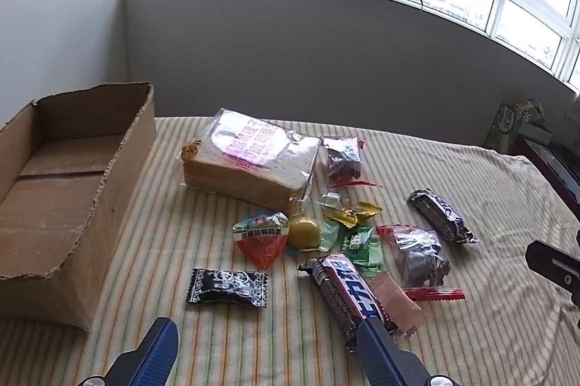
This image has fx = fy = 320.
(1) Suppose two grippers wait at opposite side edges of the image. Which one, right or left, has the longer reach to the pink wafer packet at (399, 304)?
Solution: Left
(2) If the gripper drifted off the small black sachet at (226, 288) and ended up over the pink wafer packet at (399, 304), which way did it drift, right or left?
Solution: Right
